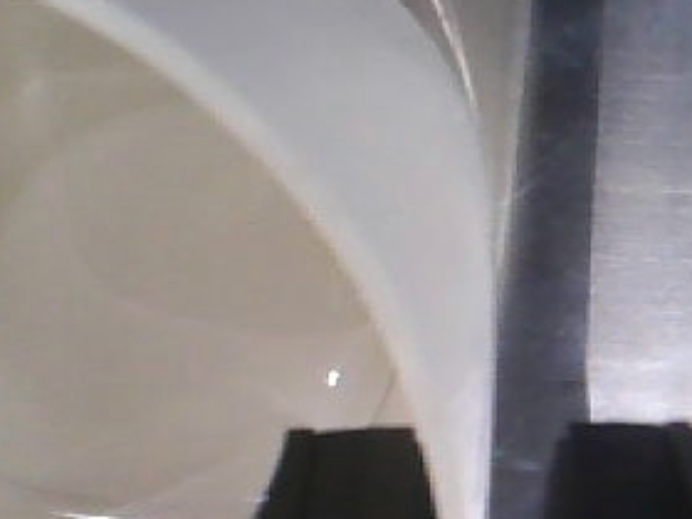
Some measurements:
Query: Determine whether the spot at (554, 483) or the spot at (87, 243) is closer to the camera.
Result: spot at (554, 483)
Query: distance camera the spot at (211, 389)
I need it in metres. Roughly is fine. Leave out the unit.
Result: 0.21
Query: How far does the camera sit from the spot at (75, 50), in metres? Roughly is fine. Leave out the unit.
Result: 0.19
